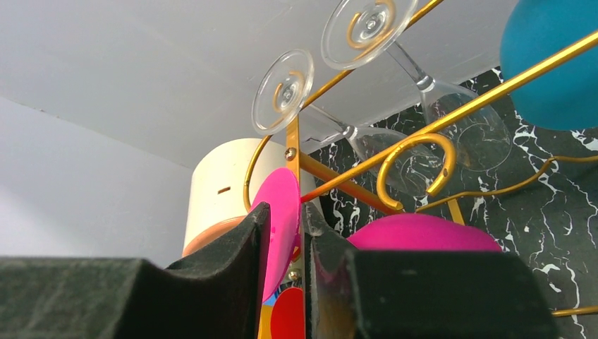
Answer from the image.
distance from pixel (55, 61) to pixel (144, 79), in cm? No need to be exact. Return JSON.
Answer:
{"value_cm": 15}
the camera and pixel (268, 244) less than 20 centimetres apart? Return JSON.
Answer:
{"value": true}
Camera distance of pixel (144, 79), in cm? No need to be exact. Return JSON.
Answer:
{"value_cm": 59}
